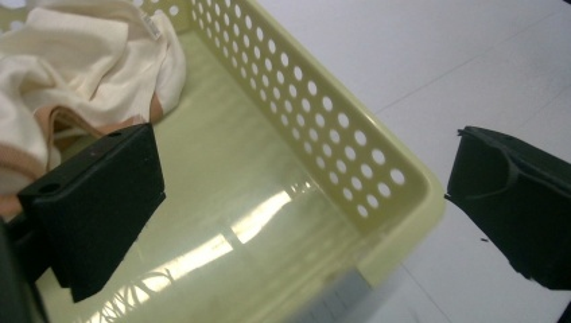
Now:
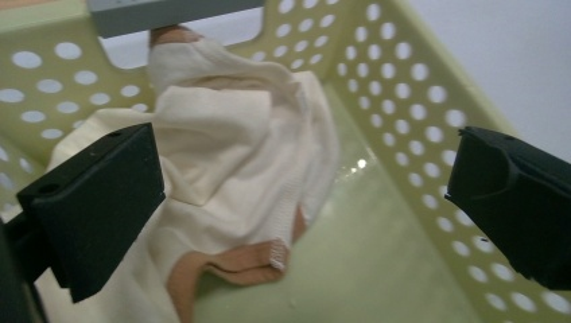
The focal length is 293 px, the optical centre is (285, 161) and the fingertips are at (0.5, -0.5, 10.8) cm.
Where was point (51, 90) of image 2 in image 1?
out of view
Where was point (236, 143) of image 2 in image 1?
[101, 55]
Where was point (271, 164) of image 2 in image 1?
[134, 73]
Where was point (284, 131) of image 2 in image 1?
[144, 52]
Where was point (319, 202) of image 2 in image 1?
[173, 93]
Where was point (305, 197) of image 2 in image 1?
[159, 89]
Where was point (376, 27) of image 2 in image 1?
out of view
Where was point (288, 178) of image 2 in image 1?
[145, 76]
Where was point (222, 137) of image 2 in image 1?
[89, 50]
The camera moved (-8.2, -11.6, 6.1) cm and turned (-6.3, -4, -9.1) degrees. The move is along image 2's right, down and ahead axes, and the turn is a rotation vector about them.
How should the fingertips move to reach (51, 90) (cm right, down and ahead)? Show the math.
Same point in image 1: out of view, so can't triangulate
Depth ≈ 14.3 cm
Right of the camera = (x − centre x) × depth / focal length = (51 − 285) × 14.3 / 293 = -11.4 cm
Down from the camera = (y − centre y) × depth / focal length = (90 − 161) × 14.3 / 293 = -3.5 cm
From the fingertips = (right, down, depth) − fingertips = (-11.4, -3.5, 14.3) − (0.5, -0.5, 10.8) = (-11.9, -3.0, 3.5) cm
Between the fingers? no
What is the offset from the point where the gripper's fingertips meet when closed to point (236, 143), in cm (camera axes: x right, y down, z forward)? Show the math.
Same point in image 1: (101, 55)
Lens distortion: small
Without the rotation = (101, 55) rotated by (6.3, 4, 9.1) degrees = (141, -5)
Shift in y = -5 − 143 = -148 px
Pixels from centre = -5 − 161 = -166 px
Depth = (focal length × move down − pixels from centre × move ahead) / shift = (293 × (-11.6) − (-166) × 6.1) / (-148) = (-3398.8 − (-1012.6)) / (-148) = -2386.2 / (-148) = 16.1 cm
Right of the camera = (x − centre x) × depth / focal length = (236 − 285) × 16.1 / 293 = -2.7 cm
Down from the camera = (y − centre y) × depth / focal length = (143 − 161) × 16.1 / 293 = -1.0 cm
From the fingertips = (right, down, depth) − fingertips = (-2.7, -1.0, 16.1) − (0.5, -0.5, 10.8) = (-3.2, -0.5, 5.3) cm
Between the fingers? no
